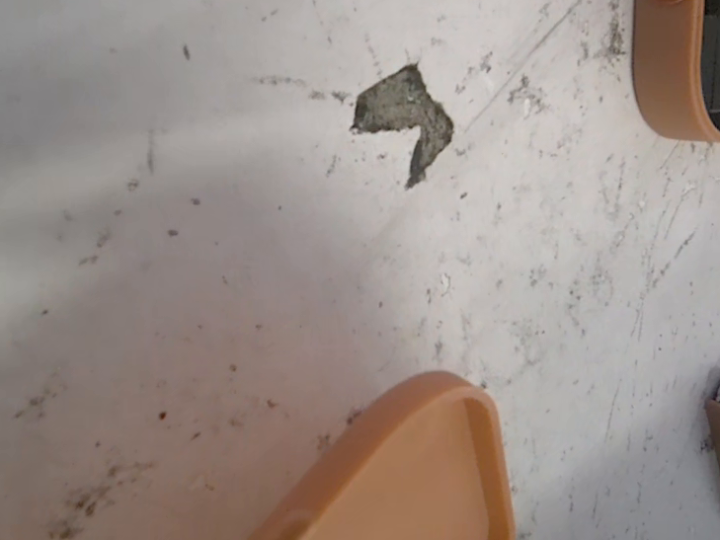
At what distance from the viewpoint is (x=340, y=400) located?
0.171m

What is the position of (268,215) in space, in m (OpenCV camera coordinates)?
(-0.021, -0.012, 0.147)

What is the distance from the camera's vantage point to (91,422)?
0.434ft

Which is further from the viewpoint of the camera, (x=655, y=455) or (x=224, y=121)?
(x=655, y=455)

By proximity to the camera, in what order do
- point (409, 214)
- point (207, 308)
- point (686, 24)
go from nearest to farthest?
point (207, 308) → point (409, 214) → point (686, 24)

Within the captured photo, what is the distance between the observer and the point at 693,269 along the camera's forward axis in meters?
0.269

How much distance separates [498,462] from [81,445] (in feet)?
0.301

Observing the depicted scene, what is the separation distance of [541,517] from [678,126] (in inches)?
5.19

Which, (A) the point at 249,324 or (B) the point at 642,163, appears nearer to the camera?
(A) the point at 249,324

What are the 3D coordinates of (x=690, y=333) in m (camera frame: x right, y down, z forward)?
(0.133, 0.023, 0.277)

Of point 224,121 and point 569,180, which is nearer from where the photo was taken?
point 224,121

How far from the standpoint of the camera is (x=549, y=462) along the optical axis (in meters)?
0.232

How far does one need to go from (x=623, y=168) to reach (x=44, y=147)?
0.601 feet

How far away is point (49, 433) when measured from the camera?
128mm

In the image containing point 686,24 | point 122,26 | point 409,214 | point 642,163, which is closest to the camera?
point 122,26

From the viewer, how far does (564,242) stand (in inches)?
8.49

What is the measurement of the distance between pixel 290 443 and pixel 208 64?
0.085 m

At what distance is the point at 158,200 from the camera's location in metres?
0.132

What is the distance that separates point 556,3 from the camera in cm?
19.2

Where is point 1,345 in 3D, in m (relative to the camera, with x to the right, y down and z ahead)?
(-0.065, 0.012, 0.119)

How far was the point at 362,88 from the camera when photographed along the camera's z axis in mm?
157

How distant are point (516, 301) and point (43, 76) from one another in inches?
5.67

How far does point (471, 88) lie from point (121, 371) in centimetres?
11.0
